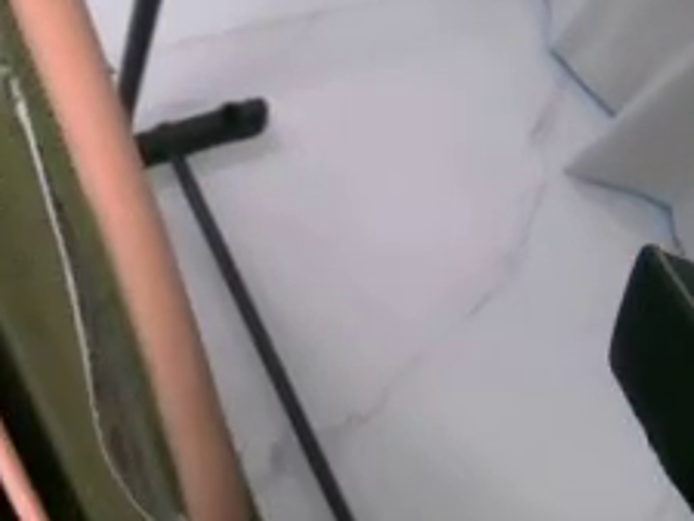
1. Tell me how far into the scene the point at (470, 72) sits, measured from the camera.
1. 0.77 m
2. 1.40 m
2.
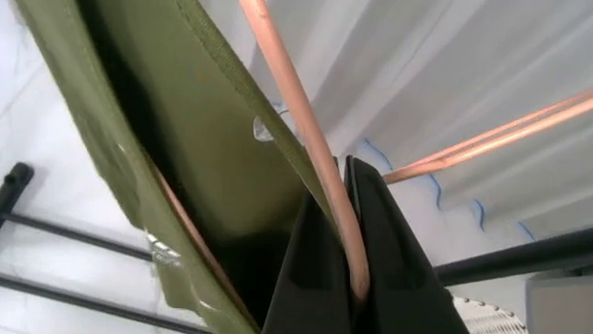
2. Tell me how far into the scene the point at (20, 196) sits, measured from the camera.
1. 0.69 m
2. 0.35 m
3. 0.97 m
4. 0.49 m
3.
